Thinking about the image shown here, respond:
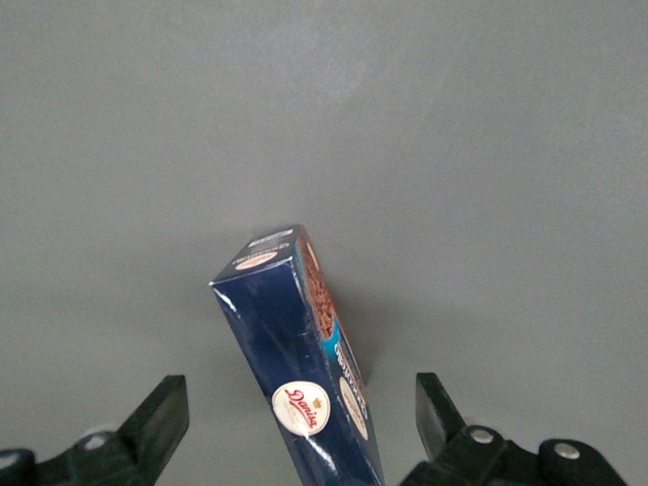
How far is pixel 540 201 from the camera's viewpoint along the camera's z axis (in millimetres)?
290

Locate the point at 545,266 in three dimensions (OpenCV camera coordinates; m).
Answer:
(0.169, 0.014, 0.302)

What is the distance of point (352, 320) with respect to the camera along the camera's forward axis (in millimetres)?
311

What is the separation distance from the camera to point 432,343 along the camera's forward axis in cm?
31.8

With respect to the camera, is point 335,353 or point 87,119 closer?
point 335,353

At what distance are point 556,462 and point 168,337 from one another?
291 mm

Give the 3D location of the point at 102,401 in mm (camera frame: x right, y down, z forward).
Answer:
(-190, 130, 330)

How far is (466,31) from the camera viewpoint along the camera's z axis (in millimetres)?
262

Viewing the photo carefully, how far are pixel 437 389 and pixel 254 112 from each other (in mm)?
221

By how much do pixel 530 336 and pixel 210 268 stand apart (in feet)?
0.855

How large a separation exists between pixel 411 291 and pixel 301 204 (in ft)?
0.359

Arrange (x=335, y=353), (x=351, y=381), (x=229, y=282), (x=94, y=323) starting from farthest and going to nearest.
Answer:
(x=94, y=323), (x=351, y=381), (x=335, y=353), (x=229, y=282)

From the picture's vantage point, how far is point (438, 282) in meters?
0.307

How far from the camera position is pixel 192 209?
0.292m

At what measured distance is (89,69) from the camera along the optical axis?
0.269 meters

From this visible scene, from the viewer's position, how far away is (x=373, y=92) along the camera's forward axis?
272mm

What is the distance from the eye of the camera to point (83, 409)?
33.2cm

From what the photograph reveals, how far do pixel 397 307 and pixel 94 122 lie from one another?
0.262m

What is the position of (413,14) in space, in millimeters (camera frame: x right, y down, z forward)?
(58, -156, 260)

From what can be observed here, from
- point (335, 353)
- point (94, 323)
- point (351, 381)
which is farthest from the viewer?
point (94, 323)

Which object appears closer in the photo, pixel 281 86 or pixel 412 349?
pixel 281 86

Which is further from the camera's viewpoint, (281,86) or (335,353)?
(281,86)

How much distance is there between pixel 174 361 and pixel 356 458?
0.193 metres
